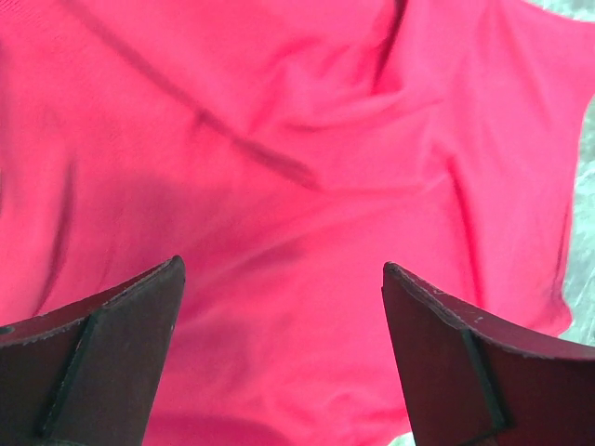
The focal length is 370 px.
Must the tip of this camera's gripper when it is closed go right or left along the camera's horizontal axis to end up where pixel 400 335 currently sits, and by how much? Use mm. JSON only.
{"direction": "right", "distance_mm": 41}

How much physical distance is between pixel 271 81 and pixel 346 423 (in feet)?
0.849

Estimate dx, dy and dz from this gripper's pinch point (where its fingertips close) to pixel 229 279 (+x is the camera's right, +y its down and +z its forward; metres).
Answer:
(-0.033, 0.013, 0.060)

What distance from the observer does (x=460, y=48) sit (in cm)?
29.2

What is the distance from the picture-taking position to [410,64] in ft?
0.810

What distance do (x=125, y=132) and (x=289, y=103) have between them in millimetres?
89

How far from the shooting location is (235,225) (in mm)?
206

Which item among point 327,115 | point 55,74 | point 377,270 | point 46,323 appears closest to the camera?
point 46,323

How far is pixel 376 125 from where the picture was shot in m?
0.246

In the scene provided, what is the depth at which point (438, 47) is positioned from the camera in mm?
274

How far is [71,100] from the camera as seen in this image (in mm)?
160

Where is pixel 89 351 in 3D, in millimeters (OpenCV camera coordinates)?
(-48, 29, 83)

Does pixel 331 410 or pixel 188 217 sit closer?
pixel 188 217

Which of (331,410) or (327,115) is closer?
(327,115)

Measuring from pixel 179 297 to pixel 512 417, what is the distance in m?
0.120

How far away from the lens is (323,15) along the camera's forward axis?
22.1cm

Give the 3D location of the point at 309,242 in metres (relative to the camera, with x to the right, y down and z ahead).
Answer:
(0.008, 0.011, 0.238)

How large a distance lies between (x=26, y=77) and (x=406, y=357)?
7.37 inches

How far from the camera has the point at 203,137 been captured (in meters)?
0.190

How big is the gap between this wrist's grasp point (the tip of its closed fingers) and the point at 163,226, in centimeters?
7.5

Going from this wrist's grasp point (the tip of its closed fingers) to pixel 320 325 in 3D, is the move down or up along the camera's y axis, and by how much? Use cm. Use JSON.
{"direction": "down", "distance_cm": 5.3}

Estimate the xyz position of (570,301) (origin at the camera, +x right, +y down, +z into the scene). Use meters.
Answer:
(0.364, 0.101, 0.477)

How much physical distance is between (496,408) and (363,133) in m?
0.201

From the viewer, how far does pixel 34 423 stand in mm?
69

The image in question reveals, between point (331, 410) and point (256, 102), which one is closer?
point (256, 102)

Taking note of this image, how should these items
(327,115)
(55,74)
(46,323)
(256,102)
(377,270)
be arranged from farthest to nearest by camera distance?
1. (377,270)
2. (327,115)
3. (256,102)
4. (55,74)
5. (46,323)
